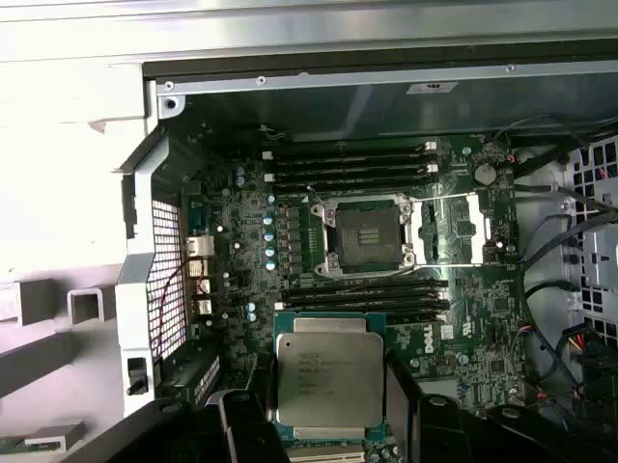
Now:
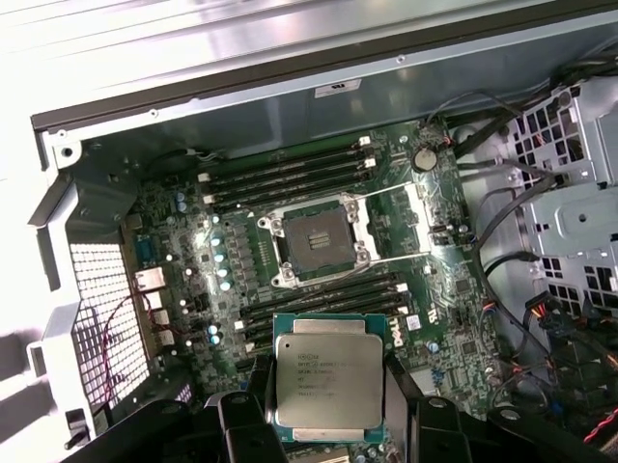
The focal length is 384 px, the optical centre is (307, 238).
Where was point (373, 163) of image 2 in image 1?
[435, 169]
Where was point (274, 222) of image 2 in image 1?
[328, 211]
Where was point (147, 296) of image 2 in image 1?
[192, 263]
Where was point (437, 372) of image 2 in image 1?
[463, 385]
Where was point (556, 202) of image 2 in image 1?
[617, 236]
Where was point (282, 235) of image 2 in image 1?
[333, 225]
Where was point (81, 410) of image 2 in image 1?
[143, 359]
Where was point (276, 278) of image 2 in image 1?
[320, 266]
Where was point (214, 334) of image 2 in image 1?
[252, 311]
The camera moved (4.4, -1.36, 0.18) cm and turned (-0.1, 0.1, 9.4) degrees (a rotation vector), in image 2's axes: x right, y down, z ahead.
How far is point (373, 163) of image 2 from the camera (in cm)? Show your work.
Same point in image 1: (435, 169)
Lens distortion: small
With the camera's turn undone = (435, 169) rotated by (0.1, -0.1, -9.4) degrees = (421, 148)
Parallax in x = 421 - 373 = 48 px
Pixels from centre = 421 - 307 = 114 px
Depth = (focal length · move right - pixels from centre · move ahead) / parallax = (384 · 4.4 - 114 · 0.18) / 48 = (1689.6 - 20.52) / 48 = 1669.08 / 48 = 34.8 cm
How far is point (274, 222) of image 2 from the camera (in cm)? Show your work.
Same point in image 1: (328, 211)
Lens distortion: small
With the camera's turn undone = (328, 211) rotated by (0.1, -0.1, -9.4) degrees = (323, 207)
Parallax in x = 323 - 274 = 49 px
Pixels from centre = 323 - 307 = 16 px
Depth = (focal length · move right - pixels from centre · move ahead) / parallax = (384 · 4.4 - 16 · 0.18) / 49 = (1689.6 - 2.88) / 49 = 1686.72 / 49 = 34.4 cm
